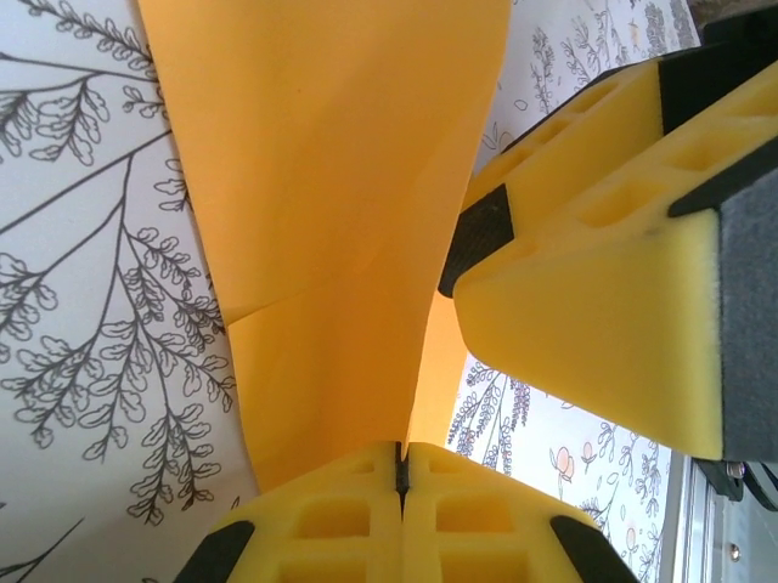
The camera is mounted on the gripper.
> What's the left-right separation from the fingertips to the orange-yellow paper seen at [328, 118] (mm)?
17 mm to the left
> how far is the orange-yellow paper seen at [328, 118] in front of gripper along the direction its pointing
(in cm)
about 5 cm
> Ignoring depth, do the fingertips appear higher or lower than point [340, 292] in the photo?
lower
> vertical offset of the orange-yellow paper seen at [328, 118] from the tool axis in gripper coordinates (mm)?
60 mm up
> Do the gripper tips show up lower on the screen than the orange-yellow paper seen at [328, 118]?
yes
